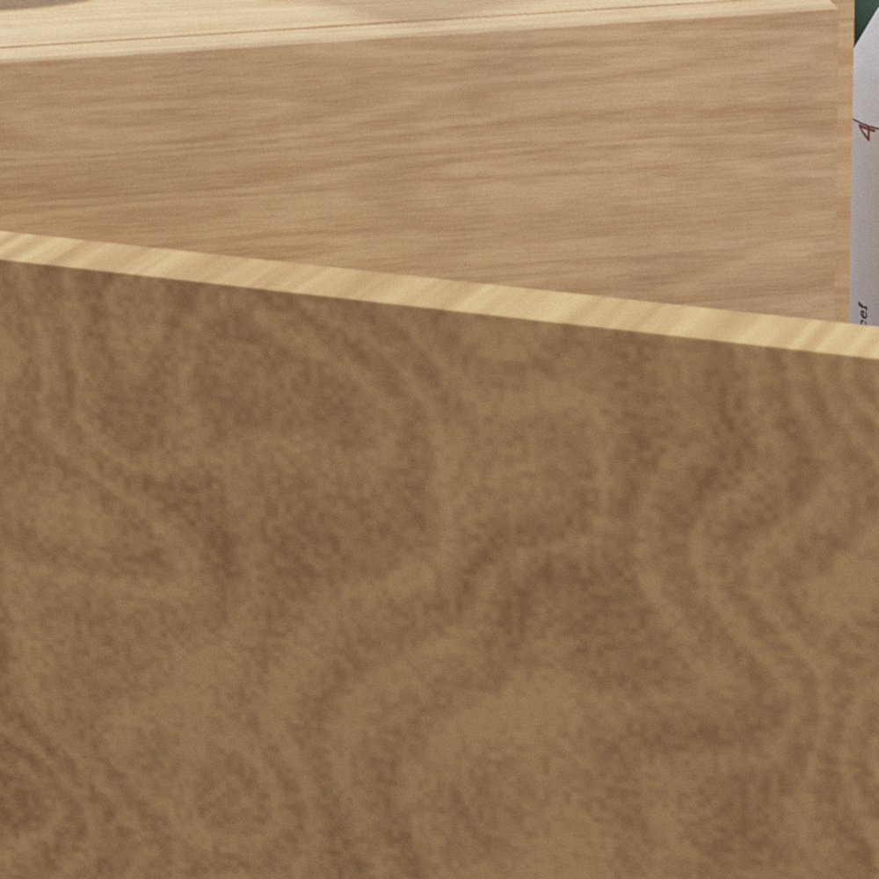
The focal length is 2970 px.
(1) The surface at (263, 391) closer than the surface at (875, 258)? Answer yes or no.
Solution: Yes
(2) The surface at (871, 128) closer than the surface at (682, 291)? Answer yes or no.
Solution: No
(3) The surface at (862, 127) closer than the surface at (210, 512)? Answer yes or no.
Solution: No
(4) Say the depth of the surface at (395, 8). Give it in cm.
Solution: I'd say 86.1cm.
